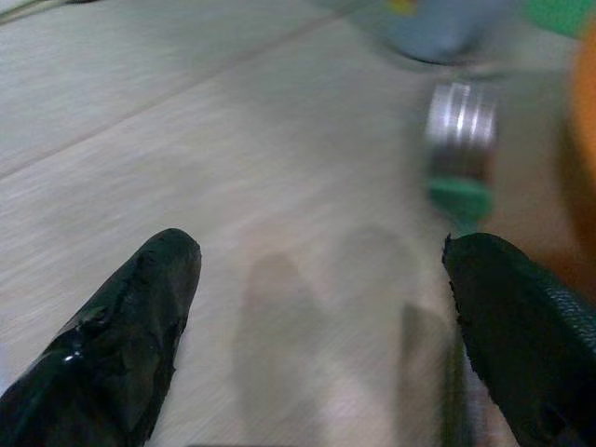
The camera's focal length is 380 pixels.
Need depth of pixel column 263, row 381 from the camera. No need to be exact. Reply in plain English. Pixel column 263, row 381 sits 0.11 m from the camera.
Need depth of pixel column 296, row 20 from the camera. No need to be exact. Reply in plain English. Pixel column 296, row 20 sits 0.24 m from the camera.
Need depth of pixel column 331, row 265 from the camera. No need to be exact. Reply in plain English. Pixel column 331, row 265 sits 0.13 m from the camera.
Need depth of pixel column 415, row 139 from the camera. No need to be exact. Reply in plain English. Pixel column 415, row 139 sits 0.16 m from the camera.
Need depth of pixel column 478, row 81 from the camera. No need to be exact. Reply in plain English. Pixel column 478, row 81 sits 0.18 m from the camera.
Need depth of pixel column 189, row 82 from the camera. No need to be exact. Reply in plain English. Pixel column 189, row 82 sits 0.20 m from the camera.
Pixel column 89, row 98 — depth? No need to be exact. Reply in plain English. Seen from the camera, pixel column 89, row 98 lies at a depth of 0.20 m.
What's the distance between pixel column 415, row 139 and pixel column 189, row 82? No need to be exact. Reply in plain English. Pixel column 415, row 139 and pixel column 189, row 82 sit about 0.12 m from each other.
